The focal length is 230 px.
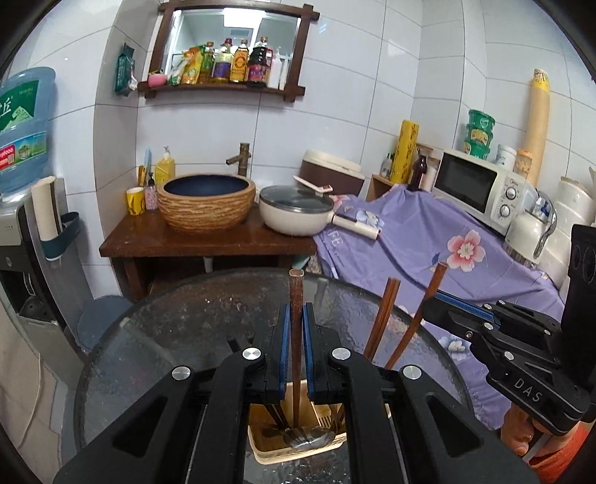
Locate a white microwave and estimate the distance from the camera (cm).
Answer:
(480, 186), 69.5 cm

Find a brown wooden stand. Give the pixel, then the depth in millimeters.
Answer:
(208, 238), 735 millimeters

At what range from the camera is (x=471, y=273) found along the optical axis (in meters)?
0.63

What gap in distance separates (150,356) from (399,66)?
1.65 meters

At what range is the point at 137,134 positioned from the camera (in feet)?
2.63

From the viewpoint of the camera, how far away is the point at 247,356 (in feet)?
0.24

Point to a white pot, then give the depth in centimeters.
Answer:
[293,216], 75.7 centimeters

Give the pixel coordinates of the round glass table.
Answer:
[178, 335]

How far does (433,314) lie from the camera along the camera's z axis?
12.5cm

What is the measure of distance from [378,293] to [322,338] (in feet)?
2.44

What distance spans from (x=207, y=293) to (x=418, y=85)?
152.6 cm

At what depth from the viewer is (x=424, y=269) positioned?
756mm

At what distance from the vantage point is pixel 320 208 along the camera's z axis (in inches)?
31.21

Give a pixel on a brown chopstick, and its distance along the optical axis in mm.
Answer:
(296,298), 116 mm

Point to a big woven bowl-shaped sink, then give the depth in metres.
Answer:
[206,201], 0.662 metres

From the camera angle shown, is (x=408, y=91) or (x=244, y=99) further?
(x=408, y=91)

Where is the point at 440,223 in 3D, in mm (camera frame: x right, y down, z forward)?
(588, -81, 812)

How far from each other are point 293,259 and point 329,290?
29.9 centimetres

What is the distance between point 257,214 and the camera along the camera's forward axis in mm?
972

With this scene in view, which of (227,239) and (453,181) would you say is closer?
(227,239)

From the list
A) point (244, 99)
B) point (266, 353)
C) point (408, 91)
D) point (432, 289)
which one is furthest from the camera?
point (408, 91)

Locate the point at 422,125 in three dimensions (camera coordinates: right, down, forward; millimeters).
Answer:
(714, -679, 1053)

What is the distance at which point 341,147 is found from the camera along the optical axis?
1.14 meters
